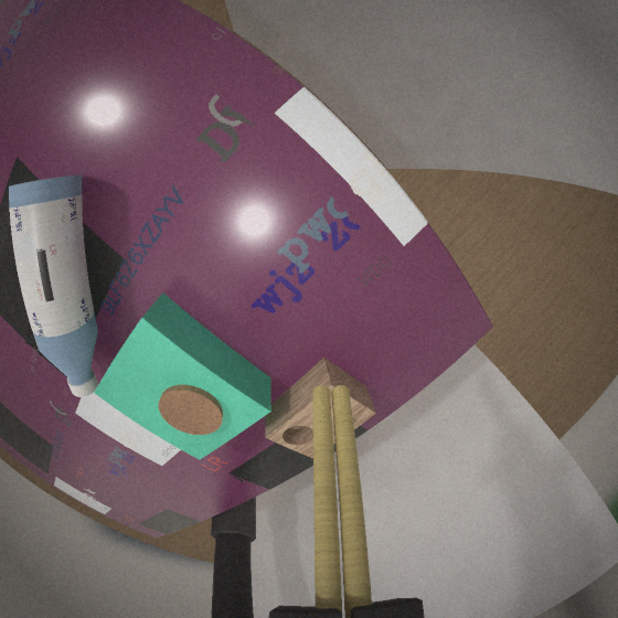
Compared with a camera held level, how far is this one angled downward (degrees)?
63
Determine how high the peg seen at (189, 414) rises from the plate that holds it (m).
0.006
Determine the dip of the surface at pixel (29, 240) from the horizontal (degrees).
16
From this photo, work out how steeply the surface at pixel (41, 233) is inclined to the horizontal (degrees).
37
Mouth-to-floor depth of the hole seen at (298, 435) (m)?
0.020
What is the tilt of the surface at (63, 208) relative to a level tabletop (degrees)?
72
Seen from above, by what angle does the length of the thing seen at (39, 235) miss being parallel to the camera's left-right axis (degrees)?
82
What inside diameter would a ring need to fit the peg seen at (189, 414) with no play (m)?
0.054
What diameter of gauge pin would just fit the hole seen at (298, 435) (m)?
0.030
